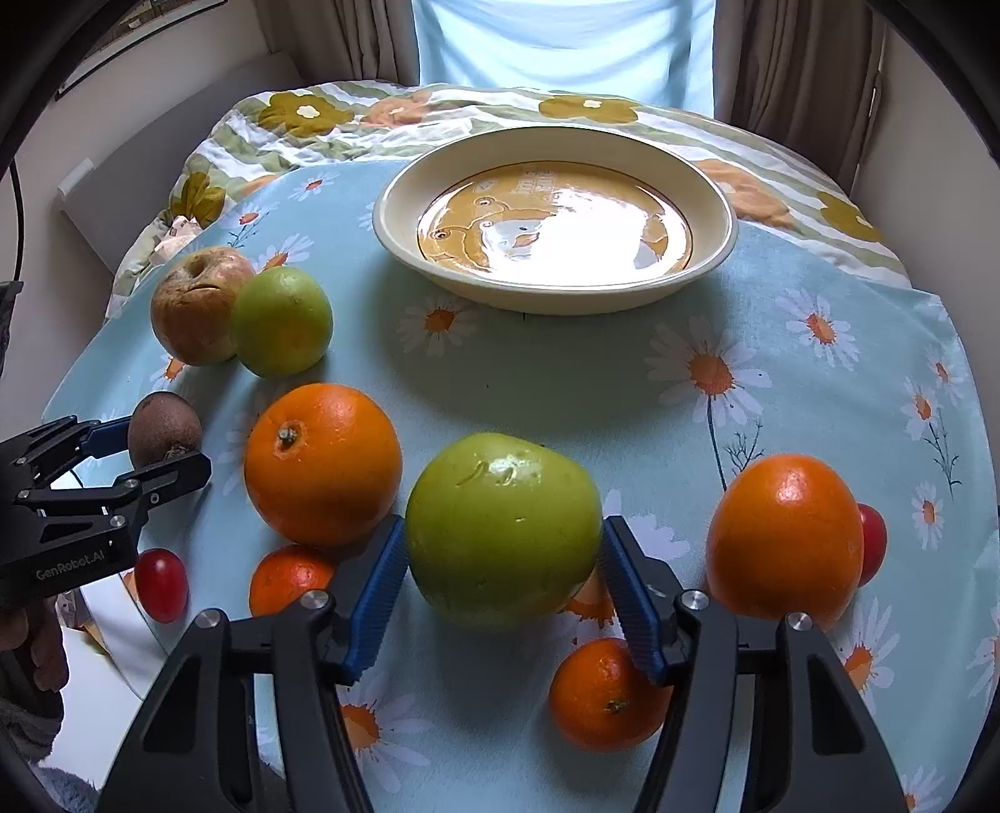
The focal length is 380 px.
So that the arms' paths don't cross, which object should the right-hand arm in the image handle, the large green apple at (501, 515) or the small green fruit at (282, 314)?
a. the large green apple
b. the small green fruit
a.
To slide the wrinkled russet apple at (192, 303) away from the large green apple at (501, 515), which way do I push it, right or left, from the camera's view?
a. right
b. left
b.
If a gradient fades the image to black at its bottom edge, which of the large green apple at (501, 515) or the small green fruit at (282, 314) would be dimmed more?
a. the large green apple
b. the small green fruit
a.
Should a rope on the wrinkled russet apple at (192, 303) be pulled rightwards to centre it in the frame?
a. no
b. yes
b.
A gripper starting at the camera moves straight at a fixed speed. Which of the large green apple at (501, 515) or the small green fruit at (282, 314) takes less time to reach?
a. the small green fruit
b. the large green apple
b.
